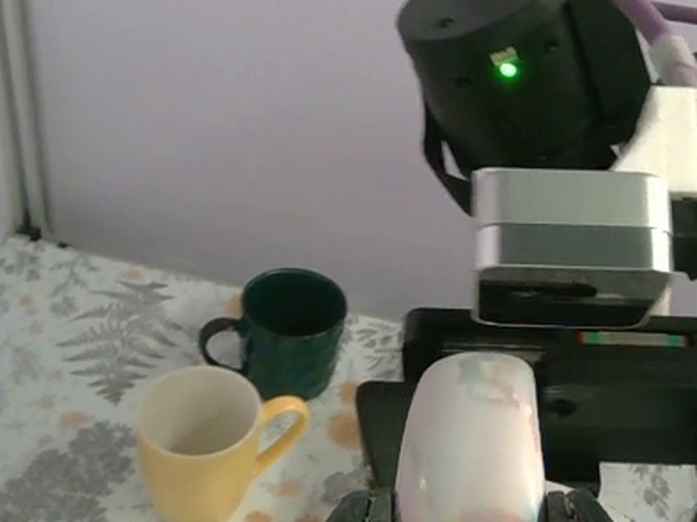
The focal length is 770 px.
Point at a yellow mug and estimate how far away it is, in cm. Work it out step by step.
Position in the image: (206, 416)
Edges: (149, 496), (250, 383)
Size in the image = √((250 - 149)² + (496 - 383)²) = 152 px
Real size ≈ 9.9 cm
Distance from the camera = focal length × real size / size in the image = 770 × 9.9 / 152 = 50.2 cm
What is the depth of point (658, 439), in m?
0.22
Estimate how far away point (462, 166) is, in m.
0.26
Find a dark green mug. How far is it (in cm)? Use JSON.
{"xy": [295, 309], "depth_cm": 68.2}
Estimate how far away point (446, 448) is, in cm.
9.5
